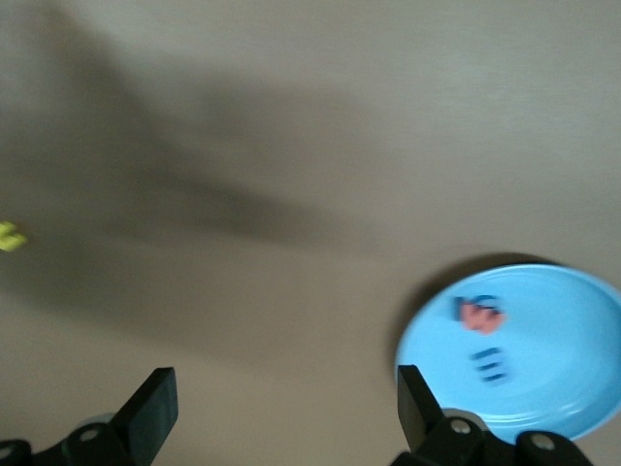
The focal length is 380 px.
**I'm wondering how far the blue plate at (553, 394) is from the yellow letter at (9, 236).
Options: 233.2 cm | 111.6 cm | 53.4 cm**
53.4 cm

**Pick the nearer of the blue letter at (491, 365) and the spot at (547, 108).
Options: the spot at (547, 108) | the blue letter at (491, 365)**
the spot at (547, 108)

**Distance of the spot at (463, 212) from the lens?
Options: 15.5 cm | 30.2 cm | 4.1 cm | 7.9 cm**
30.2 cm

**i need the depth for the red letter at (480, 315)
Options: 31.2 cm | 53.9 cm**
31.2 cm

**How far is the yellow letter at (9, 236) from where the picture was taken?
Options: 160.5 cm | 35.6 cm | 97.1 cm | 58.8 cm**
35.6 cm

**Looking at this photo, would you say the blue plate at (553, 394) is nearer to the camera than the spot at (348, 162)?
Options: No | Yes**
No

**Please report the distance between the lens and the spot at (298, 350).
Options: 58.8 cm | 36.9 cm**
36.9 cm

